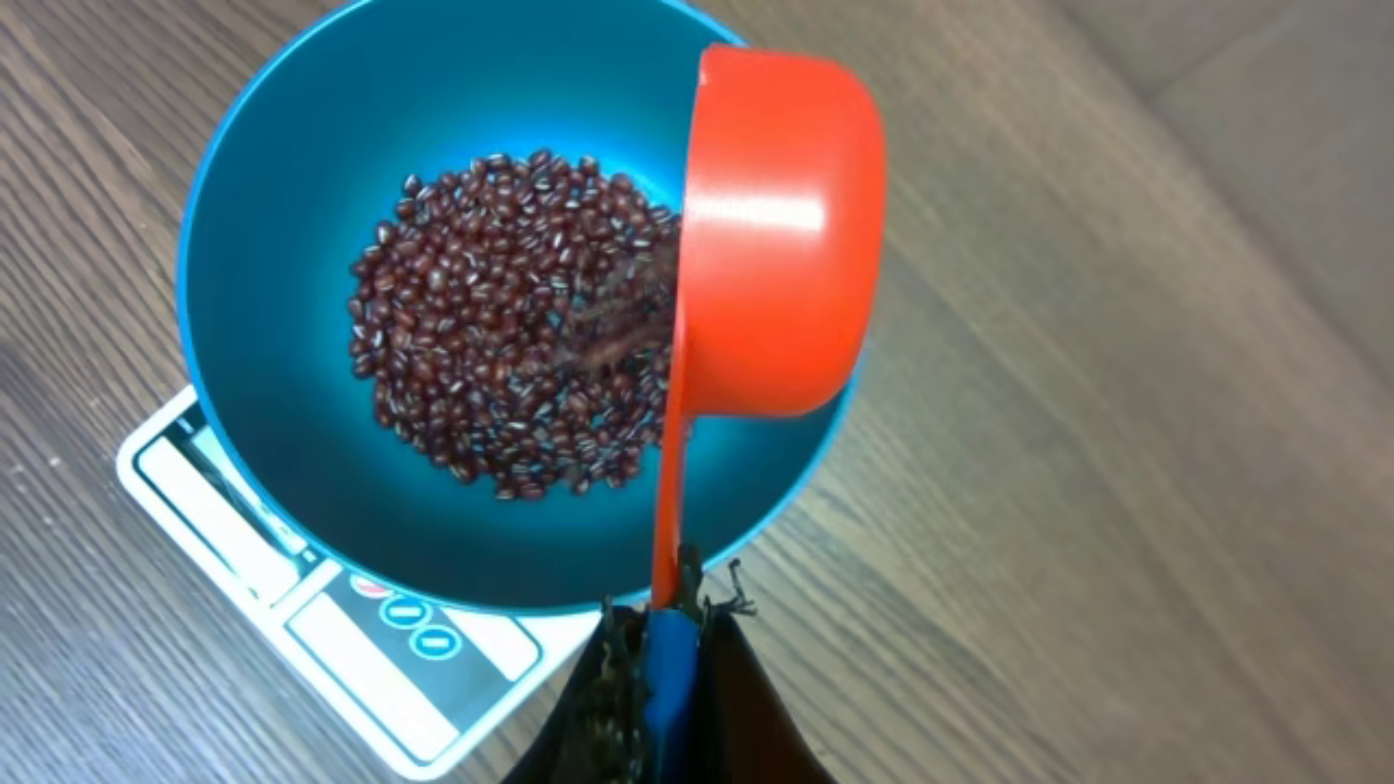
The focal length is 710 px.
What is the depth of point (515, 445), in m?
0.224
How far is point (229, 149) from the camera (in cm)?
16.7
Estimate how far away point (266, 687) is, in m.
0.240
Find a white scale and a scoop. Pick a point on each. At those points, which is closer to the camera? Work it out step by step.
White scale: pixel (423, 667), depth ≈ 23.3 cm
Scoop: pixel (787, 149), depth ≈ 10.3 cm
Compare the depths: 10.3 < 23.3
Closer: scoop
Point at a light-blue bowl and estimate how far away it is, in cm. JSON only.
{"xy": [419, 86], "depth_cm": 20.4}
